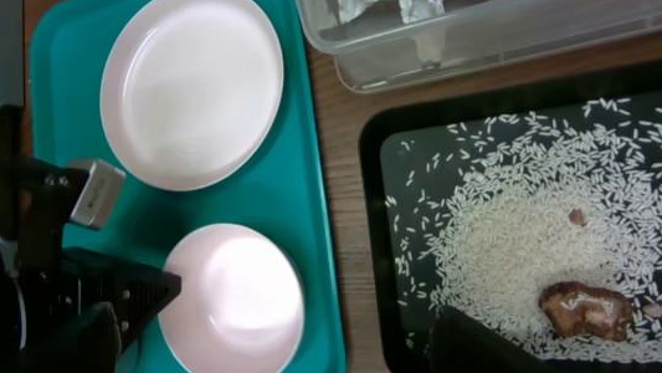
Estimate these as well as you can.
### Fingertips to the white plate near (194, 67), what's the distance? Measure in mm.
about 318 mm

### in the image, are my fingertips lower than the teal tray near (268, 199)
yes

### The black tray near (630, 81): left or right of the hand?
right

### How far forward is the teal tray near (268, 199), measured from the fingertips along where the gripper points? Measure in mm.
about 231 mm

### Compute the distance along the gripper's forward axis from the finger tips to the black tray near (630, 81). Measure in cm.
about 18.4 cm

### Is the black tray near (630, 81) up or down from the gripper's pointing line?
up

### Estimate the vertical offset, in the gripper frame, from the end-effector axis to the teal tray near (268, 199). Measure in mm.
down 87 mm

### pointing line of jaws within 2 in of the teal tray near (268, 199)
no

